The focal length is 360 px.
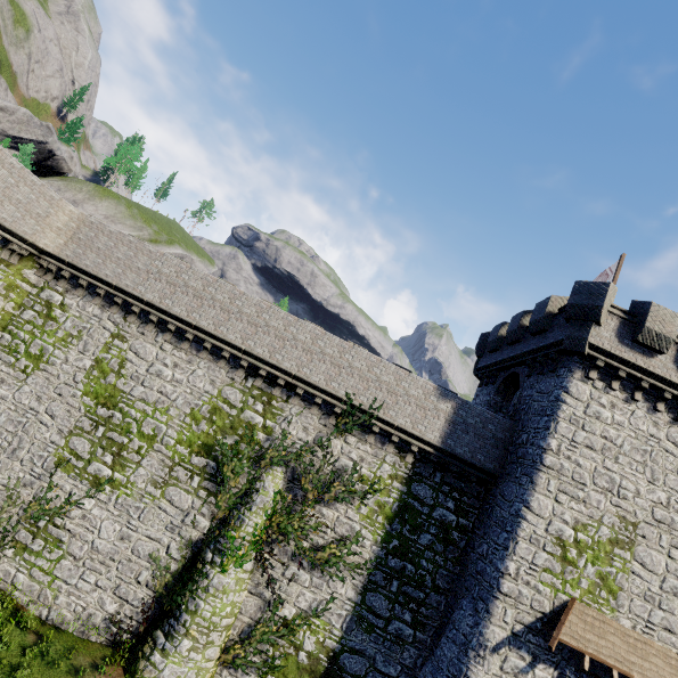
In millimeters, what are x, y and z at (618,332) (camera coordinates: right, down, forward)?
(11807, -284, 15195)

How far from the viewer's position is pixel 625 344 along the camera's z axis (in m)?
15.1

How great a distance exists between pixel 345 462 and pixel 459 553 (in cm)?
649

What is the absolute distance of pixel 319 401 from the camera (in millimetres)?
17257

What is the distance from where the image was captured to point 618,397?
1509 centimetres

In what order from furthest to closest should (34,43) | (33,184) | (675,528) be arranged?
(34,43)
(33,184)
(675,528)

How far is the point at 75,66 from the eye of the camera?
251 feet

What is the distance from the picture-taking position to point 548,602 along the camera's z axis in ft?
43.9

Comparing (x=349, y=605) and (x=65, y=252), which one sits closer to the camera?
(x=349, y=605)

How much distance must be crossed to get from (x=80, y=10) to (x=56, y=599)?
374ft

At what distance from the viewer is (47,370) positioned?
17.5 m

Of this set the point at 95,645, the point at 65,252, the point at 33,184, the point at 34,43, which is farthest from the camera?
the point at 34,43

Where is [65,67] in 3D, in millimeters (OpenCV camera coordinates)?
(-54677, -54273, 73931)

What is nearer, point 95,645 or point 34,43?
point 95,645

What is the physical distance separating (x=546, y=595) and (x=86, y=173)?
95526 millimetres

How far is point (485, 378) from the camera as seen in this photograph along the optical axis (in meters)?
23.9

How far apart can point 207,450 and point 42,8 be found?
10204 centimetres

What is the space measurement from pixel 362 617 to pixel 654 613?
11114mm

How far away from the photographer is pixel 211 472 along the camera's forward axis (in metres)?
16.8

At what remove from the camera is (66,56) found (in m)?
75.5

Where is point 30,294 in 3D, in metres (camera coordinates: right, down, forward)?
(-15.23, -2.19, 18.28)

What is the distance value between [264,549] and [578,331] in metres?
16.6
